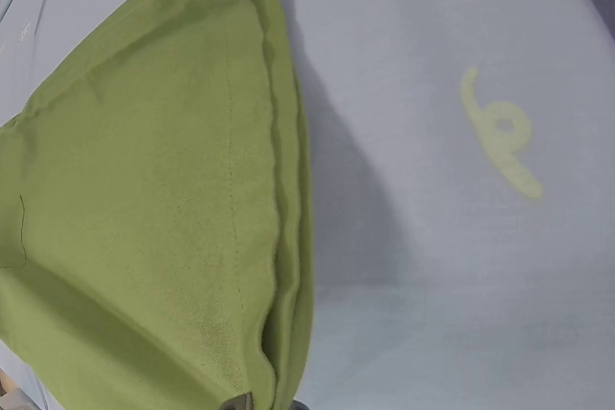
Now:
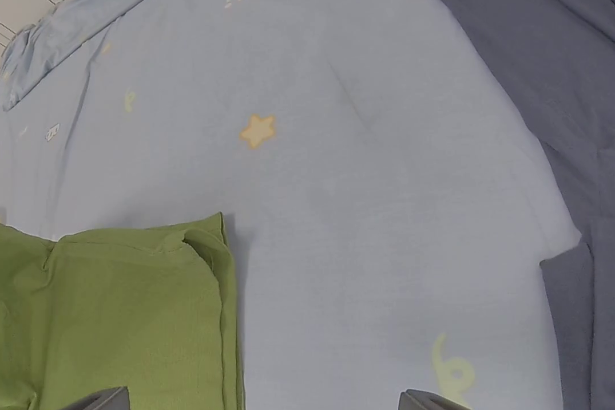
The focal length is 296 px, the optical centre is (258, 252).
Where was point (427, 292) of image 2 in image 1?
[438, 19]
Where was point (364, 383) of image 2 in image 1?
[363, 152]
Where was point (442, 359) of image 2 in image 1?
[477, 103]
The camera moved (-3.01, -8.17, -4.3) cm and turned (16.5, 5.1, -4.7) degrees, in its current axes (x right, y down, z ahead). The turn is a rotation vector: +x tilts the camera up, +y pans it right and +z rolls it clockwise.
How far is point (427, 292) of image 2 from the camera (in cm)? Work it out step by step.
Match in image 1: (438, 19)
Lens distortion: too large to triangulate
Estimated depth ≈ 15.9 cm
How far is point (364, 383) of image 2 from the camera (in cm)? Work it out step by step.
Match in image 1: (363, 152)
Lens distortion: too large to triangulate
Estimated depth ≈ 16.3 cm
